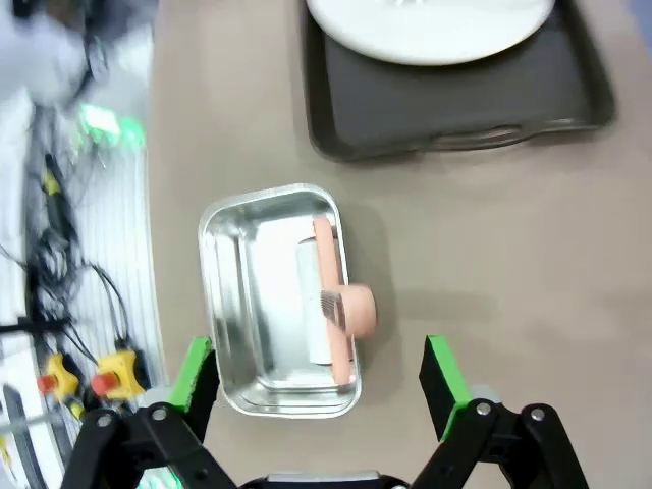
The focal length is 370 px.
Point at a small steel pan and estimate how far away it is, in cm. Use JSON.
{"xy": [246, 307], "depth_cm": 35.4}
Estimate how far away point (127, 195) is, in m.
0.607
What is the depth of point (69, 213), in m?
0.660
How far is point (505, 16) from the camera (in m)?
0.271
